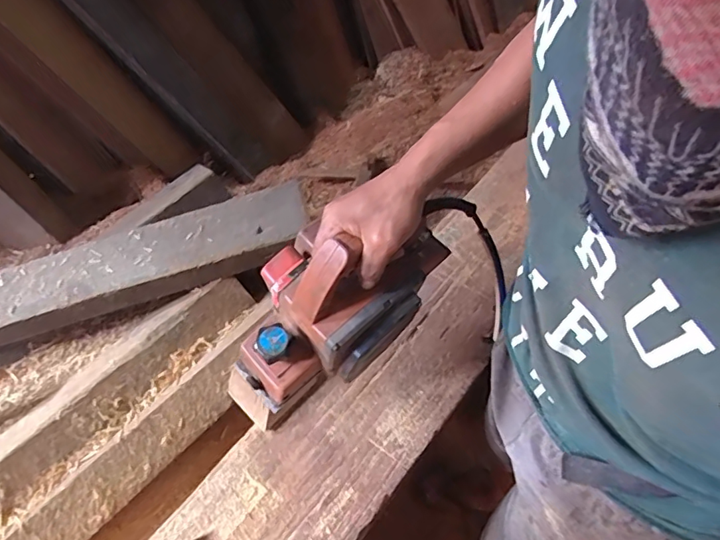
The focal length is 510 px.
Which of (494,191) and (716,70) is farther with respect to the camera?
(494,191)

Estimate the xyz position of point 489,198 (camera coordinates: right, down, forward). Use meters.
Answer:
(0.223, -0.123, 0.885)

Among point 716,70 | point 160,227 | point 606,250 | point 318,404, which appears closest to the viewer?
point 716,70

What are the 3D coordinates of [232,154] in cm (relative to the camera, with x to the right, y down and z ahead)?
(-32.7, -29.5, 131.5)

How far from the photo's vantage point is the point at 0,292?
2.766 ft

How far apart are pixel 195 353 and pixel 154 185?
48.8 centimetres

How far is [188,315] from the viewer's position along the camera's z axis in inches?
32.10

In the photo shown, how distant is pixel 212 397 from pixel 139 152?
65.7cm

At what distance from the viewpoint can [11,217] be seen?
3.286 ft

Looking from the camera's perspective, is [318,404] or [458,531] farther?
[458,531]

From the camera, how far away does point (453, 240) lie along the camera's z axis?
839 mm

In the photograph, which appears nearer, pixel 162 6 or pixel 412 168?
pixel 412 168

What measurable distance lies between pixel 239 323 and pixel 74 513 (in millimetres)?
344

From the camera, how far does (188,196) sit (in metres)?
0.952

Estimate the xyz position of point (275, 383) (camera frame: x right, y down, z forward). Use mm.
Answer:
(-89, 120, 542)

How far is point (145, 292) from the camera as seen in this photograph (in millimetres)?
816

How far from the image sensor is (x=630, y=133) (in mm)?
132

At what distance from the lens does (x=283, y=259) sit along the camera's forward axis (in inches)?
22.25

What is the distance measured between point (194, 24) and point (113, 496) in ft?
3.492

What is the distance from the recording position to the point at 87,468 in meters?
0.710

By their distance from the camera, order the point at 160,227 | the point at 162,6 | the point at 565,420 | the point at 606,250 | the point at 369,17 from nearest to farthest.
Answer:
the point at 606,250 < the point at 565,420 < the point at 160,227 < the point at 162,6 < the point at 369,17

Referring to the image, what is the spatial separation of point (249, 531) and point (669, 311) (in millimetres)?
559

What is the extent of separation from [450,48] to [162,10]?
30.15 inches
